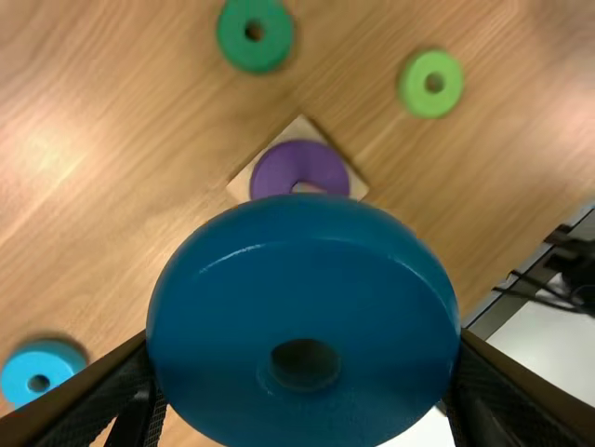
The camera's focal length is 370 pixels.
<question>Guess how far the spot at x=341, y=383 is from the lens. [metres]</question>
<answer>0.074m.</answer>
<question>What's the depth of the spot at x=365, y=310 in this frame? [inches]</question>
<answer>2.6in.</answer>
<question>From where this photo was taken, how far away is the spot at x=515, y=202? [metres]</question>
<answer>0.342m.</answer>
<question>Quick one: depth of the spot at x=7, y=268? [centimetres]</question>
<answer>29.4cm.</answer>
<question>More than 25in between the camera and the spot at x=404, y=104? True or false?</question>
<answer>False.</answer>
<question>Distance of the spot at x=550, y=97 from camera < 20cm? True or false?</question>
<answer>False.</answer>
